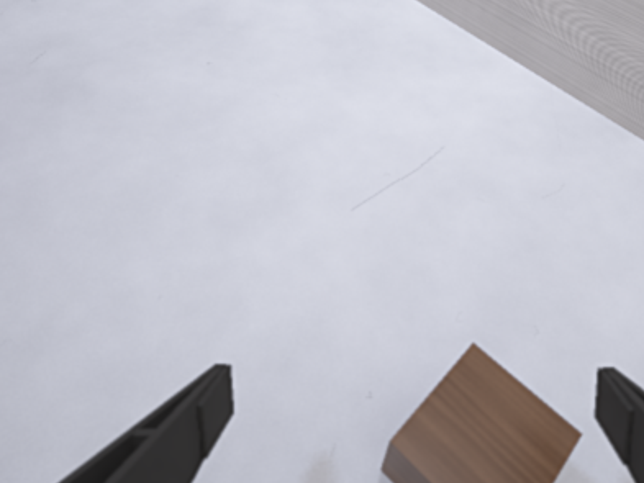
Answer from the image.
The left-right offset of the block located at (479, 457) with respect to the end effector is 2 centimeters to the right.
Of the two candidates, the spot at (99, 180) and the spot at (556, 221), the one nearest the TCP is the spot at (556, 221).
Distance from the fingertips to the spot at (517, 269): 10 centimeters.
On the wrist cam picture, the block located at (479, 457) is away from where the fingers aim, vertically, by 2 centimeters down.
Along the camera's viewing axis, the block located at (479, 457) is 12 centimeters out.
